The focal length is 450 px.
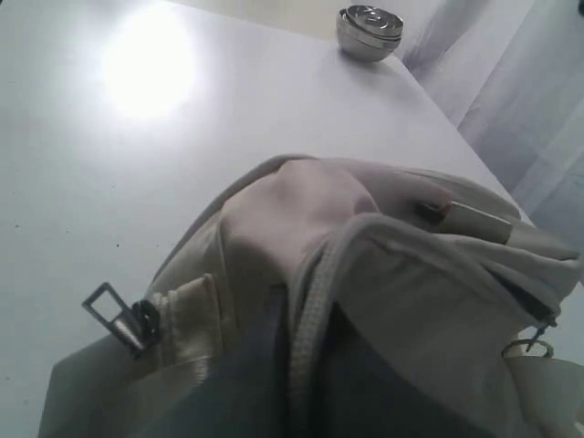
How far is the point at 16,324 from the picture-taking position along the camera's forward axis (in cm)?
33.8

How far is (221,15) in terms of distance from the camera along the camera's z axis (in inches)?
39.51

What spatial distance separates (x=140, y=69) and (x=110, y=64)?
0.137ft

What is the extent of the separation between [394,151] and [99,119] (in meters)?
0.459

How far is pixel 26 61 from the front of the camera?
2.016 ft

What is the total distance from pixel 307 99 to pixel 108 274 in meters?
0.520

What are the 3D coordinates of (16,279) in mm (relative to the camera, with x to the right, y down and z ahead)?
(-222, 63, 366)

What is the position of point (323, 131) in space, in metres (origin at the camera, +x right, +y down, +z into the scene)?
(0.052, -0.115, 0.739)

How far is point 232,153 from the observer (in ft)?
1.985

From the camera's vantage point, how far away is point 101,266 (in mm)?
401

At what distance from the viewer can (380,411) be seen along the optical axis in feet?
0.209

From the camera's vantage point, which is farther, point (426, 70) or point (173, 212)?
point (426, 70)

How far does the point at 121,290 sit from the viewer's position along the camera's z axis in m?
0.387

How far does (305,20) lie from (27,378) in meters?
1.059

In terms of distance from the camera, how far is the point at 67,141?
0.516 meters

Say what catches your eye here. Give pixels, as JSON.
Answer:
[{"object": "bag", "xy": [310, 210]}]

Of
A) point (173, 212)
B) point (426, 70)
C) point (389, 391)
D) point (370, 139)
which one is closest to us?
point (389, 391)

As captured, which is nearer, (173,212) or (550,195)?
(173,212)
